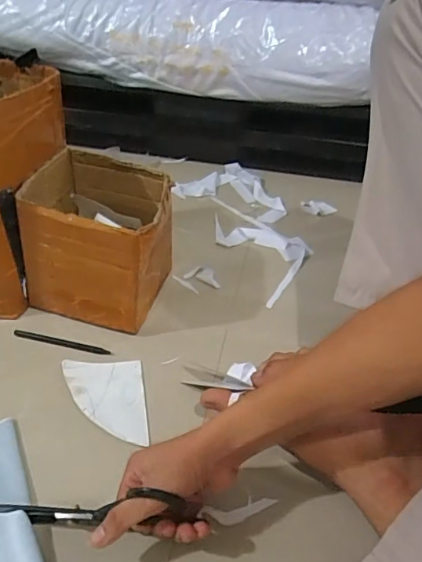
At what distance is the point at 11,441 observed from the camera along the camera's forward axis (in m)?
0.529

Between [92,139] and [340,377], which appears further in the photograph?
[92,139]

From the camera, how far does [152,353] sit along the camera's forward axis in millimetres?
641

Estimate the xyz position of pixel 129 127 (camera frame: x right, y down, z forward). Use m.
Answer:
(-0.171, -0.325, 1.034)

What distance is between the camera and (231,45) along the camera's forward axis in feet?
2.961

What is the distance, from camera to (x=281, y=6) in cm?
90.1

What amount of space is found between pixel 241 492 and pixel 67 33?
0.891 metres

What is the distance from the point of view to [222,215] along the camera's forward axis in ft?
2.935

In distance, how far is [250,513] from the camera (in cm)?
48.9

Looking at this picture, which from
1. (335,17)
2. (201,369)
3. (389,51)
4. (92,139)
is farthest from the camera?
(92,139)

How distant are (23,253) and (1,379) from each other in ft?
0.527

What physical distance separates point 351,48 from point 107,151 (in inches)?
21.31

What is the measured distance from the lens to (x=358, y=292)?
538 mm

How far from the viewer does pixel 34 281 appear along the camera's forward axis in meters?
0.666

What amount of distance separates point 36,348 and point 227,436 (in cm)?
32.5

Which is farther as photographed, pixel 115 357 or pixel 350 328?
pixel 115 357

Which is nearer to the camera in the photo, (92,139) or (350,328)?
(350,328)

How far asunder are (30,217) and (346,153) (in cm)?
64.3

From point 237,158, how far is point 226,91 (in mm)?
137

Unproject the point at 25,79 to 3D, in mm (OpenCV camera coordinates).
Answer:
(-256, -280, 678)

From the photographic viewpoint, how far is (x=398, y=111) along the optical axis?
1.621 feet

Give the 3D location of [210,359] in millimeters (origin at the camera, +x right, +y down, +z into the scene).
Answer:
(0, 102, 645)

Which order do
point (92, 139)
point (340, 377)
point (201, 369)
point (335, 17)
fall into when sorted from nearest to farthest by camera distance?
1. point (340, 377)
2. point (201, 369)
3. point (335, 17)
4. point (92, 139)
